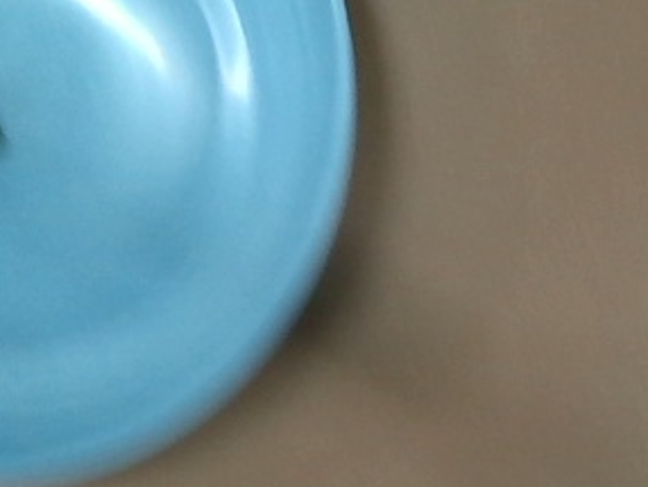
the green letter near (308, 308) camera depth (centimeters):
can't see any green letter
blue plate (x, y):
(166, 315)
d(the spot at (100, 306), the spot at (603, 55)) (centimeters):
15.0
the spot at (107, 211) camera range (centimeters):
24.5
